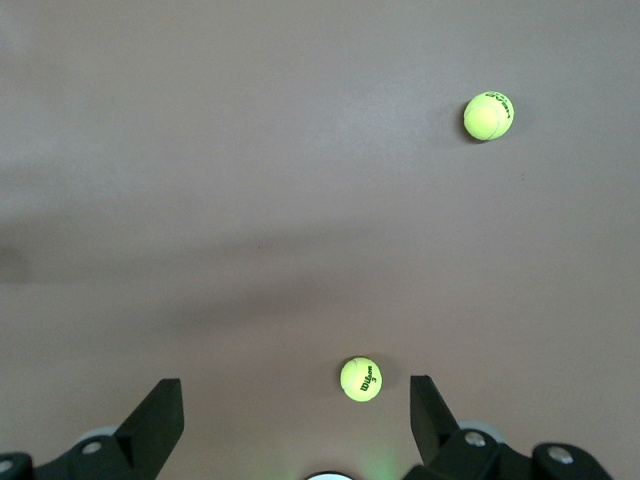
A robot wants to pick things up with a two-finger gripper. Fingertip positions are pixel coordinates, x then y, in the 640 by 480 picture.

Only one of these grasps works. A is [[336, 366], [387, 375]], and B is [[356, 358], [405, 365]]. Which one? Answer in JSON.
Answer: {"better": "A", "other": "slips"}

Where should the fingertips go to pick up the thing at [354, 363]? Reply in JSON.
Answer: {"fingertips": [[334, 378], [386, 374]]}

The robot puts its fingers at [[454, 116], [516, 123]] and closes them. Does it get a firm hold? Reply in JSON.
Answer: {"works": true}

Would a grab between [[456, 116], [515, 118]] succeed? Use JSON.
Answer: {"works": true}

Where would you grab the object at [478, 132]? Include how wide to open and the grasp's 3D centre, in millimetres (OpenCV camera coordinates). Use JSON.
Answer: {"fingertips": [[478, 88], [493, 145]], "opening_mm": 85, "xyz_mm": [238, -180, 558]}

